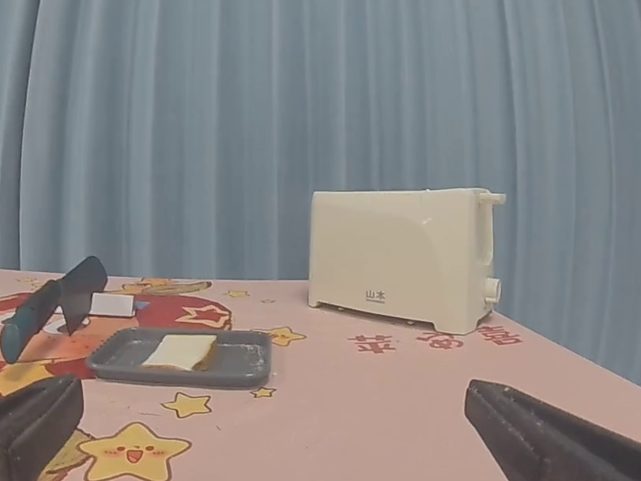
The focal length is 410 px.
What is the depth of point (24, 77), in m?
1.238
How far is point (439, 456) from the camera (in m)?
0.210
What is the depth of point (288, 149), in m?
1.225
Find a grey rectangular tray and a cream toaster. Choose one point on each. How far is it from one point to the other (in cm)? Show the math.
Grey rectangular tray: pixel (243, 354), depth ≈ 37.3 cm
Cream toaster: pixel (412, 256), depth ≈ 45.3 cm
Difference across the image ≈ 20.0 cm
Depth difference = 45.3 - 37.3 = 8.0 cm
Straight-line distance = sqrt(difference across the image^2 + depth difference^2) = sqrt(20.0^2 + 8.0^2) = 21.5 cm
